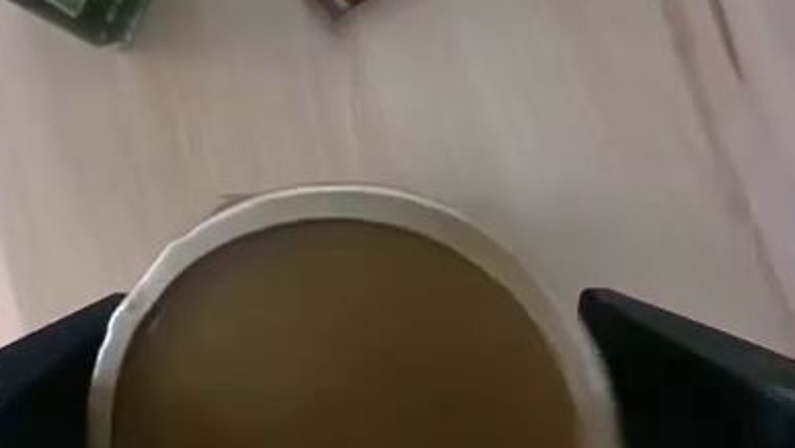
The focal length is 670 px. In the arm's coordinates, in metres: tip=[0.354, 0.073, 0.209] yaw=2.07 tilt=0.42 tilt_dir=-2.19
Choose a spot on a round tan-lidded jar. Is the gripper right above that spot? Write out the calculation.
Round tan-lidded jar: at (350, 393)
Spot straight below the gripper: (363, 319)
Offset right in the picture ~ 0.001 m
Offset up in the picture ~ -0.005 m
Picture right, in the arm's axes = (cos(yaw), sin(yaw)) = (cos(2.07), sin(2.07)) = (-0.479, 0.878)
Picture up, in the arm's axes = (-sin(yaw), cos(yaw)) = (-0.878, -0.479)
Move = offset right * picture right + offset up * picture up = 0.001 * (-0.479, 0.878) + (-0.005) * (-0.878, -0.479) = (0.004, 0.003) m
Goal = tip + move = (0.354, 0.073) + (0.004, 0.003) = (0.358, 0.076) m
Length of the move = sqrt(0.004**2 + 0.003**2) = 0.005 m
Lined up (within 0.02 m)? 0.005 < 0.02, so yes
